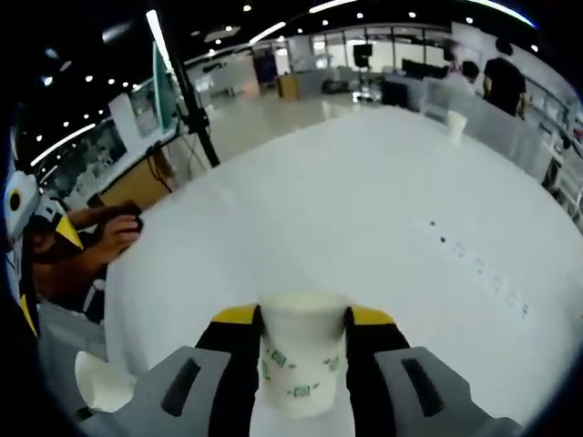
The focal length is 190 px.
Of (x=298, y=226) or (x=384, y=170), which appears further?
(x=384, y=170)

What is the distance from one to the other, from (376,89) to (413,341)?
4958mm

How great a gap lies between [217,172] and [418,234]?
471mm

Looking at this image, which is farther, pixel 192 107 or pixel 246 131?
pixel 246 131

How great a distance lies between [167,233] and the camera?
32.8 centimetres

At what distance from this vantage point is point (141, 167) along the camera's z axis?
3.946ft

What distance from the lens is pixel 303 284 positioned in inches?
8.79

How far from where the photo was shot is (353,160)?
0.397 m

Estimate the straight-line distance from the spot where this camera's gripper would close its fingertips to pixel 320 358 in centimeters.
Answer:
4.4

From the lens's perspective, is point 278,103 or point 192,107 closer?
point 192,107

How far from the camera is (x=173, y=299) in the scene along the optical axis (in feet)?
0.733

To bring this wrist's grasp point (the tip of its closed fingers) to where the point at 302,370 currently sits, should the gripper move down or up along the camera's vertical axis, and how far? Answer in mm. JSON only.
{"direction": "down", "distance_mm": 31}

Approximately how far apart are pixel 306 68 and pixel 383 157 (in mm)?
4984

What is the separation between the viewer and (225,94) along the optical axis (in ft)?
13.673

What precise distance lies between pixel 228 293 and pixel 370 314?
0.635 feet

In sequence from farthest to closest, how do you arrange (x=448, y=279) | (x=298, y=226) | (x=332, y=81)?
(x=332, y=81)
(x=298, y=226)
(x=448, y=279)

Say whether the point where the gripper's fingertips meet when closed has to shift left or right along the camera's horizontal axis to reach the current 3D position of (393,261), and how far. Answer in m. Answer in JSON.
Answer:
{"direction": "right", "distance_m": 0.106}

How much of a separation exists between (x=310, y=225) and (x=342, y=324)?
0.199 m

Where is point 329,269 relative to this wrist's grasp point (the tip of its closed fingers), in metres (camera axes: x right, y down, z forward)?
(0.023, 0.004, 0.104)

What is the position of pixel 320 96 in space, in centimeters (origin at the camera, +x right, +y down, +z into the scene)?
(48.5, -321.8, 417.8)

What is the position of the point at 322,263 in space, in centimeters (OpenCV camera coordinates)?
(2.7, 5.3, 23.9)

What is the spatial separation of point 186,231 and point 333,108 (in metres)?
3.909

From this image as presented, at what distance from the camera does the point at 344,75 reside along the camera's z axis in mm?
3758

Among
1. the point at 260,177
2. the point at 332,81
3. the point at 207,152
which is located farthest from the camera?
the point at 332,81

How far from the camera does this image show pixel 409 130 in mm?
504

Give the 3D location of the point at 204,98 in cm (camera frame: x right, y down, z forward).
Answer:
(-265.1, -337.3, 401.4)

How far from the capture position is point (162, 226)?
349mm
